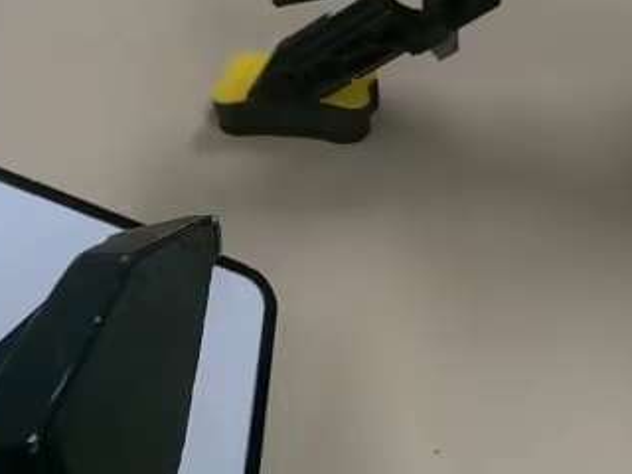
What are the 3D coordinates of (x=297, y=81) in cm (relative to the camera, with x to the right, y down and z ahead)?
(-0.7, -6.2, 31.2)

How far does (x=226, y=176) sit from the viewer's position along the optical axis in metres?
0.320

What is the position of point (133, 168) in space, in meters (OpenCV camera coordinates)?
(-0.074, -0.029, 0.329)

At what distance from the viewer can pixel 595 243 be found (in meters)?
0.279

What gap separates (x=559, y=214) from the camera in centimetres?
28.9

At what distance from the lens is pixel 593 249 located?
27.7 cm

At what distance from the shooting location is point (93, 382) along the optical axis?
69 millimetres

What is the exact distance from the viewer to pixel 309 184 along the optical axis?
12.29 inches

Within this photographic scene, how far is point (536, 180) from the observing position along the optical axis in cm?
30.2

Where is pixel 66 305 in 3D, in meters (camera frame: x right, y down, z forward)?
(-0.022, 0.006, 0.074)

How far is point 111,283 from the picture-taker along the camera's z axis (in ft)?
0.248

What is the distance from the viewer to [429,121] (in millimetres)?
329
